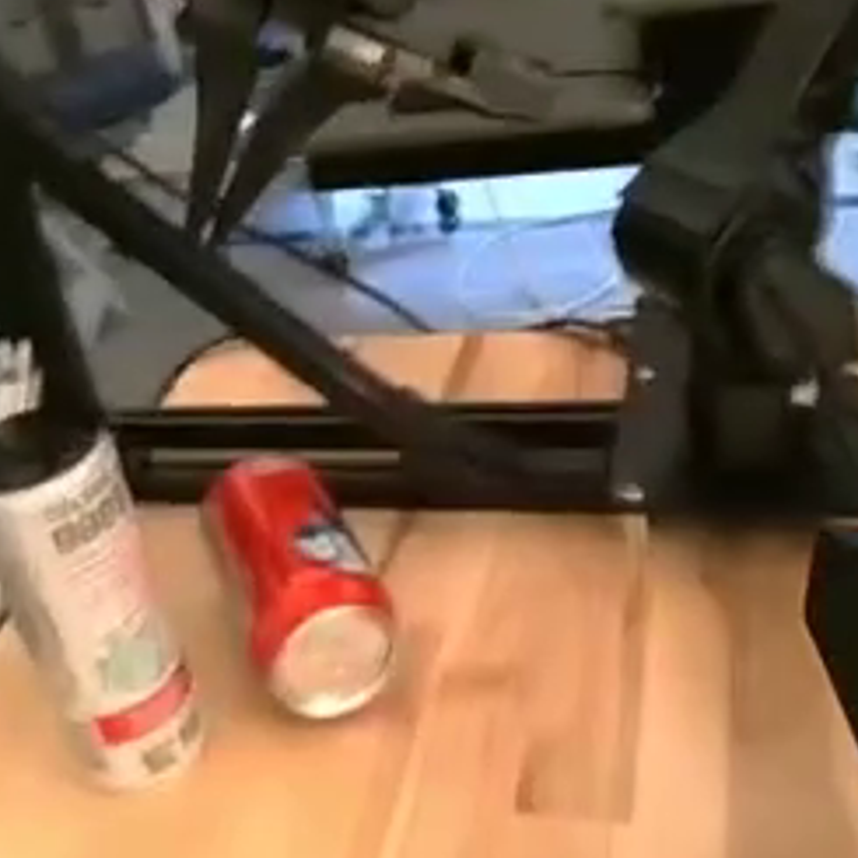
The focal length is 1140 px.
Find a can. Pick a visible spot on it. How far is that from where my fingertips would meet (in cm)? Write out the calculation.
Where the fingertips would meet: at (421, 565), depth: about 10.9 cm
Can: at (292, 558), depth: about 47.1 cm
Ahead = object depth - fingertip depth = 47.1 - 10.9 = 36.2 cm
Right of the fingertips: about -1.8 cm
Down from the fingertips: about 5.9 cm
Straight-line distance = sqrt(ahead^2 + right^2 + down^2) = sqrt(36.2^2 + (-1.8)^2 + 5.9^2) = 36.7 cm
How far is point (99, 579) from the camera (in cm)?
41.7
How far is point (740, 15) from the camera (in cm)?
81.2
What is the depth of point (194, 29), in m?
0.37
